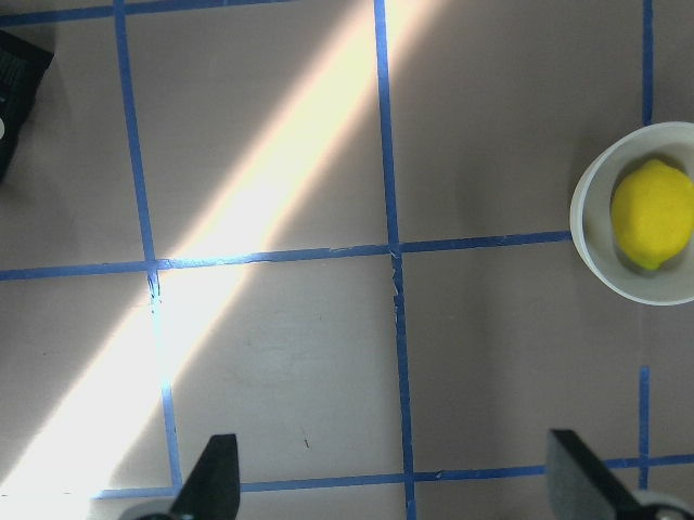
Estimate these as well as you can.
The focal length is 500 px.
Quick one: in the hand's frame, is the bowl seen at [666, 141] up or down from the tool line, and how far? Up: 130mm.
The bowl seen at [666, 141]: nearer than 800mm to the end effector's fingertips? Yes.
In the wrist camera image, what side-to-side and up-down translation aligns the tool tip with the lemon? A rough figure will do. Right: 244mm, up: 81mm.
